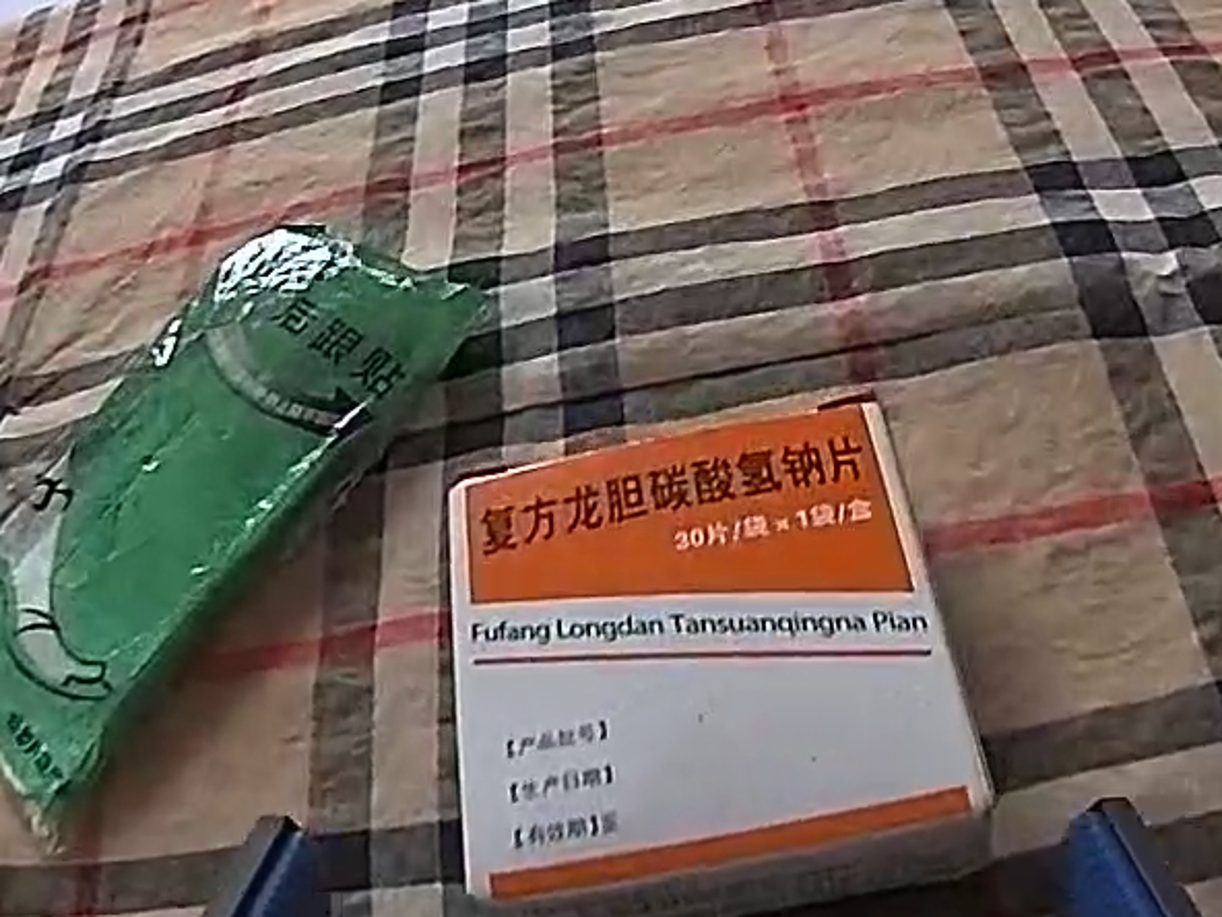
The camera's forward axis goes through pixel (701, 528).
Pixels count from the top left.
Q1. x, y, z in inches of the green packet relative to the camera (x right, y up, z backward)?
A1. (-2.2, 0.6, -6.4)

